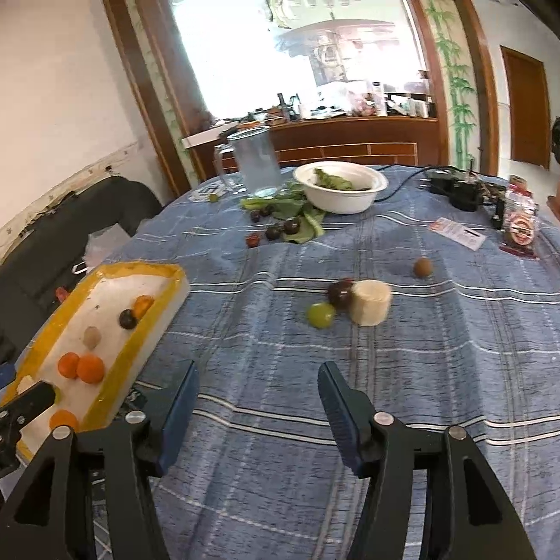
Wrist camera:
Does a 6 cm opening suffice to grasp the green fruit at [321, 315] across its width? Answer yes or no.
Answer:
Yes.
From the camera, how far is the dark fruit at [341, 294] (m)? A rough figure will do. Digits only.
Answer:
0.23
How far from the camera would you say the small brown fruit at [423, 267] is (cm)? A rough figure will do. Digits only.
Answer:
24
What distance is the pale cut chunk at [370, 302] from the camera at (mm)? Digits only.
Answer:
217
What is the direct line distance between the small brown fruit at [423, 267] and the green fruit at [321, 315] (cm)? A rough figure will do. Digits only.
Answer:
13
